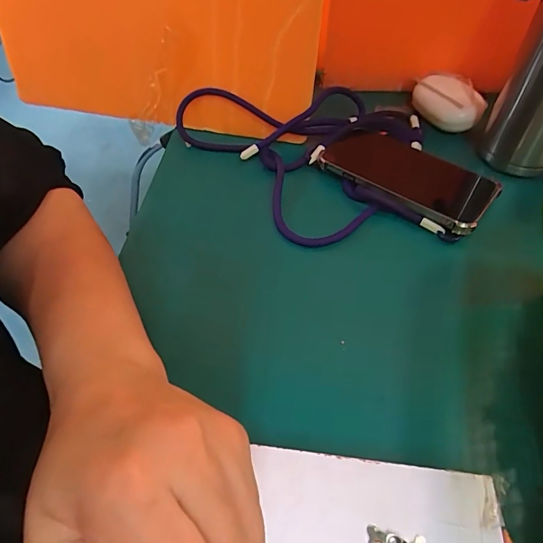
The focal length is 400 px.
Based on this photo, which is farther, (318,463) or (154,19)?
(154,19)

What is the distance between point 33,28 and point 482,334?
56.7 centimetres

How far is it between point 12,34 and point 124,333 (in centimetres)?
44.8

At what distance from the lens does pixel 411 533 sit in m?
0.212

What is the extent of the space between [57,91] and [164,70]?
14.5 centimetres

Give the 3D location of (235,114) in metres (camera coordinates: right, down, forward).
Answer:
(-0.040, -0.173, 0.443)

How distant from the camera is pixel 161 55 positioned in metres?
0.430

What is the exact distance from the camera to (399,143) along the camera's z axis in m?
0.430

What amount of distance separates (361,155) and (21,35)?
1.341 ft

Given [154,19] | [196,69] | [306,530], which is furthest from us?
[196,69]

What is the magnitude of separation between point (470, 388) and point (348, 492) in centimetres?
21.6

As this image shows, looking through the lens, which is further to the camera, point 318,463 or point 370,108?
point 370,108

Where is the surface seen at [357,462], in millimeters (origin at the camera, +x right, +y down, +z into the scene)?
(50, 111, 234)

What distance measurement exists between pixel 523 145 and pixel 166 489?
1.435ft

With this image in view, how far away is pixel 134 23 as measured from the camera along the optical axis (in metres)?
0.406

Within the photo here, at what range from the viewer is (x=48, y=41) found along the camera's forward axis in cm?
45.1

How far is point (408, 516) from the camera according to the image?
0.217 metres

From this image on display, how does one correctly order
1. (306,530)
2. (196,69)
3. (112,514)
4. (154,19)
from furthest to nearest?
(196,69) > (154,19) > (306,530) > (112,514)

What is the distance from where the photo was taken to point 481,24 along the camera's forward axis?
483mm

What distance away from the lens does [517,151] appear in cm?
40.3

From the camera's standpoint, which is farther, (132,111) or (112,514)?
(132,111)

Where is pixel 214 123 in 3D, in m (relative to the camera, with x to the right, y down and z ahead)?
(-0.065, -0.167, 0.454)

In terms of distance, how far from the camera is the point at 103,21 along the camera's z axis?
412 mm
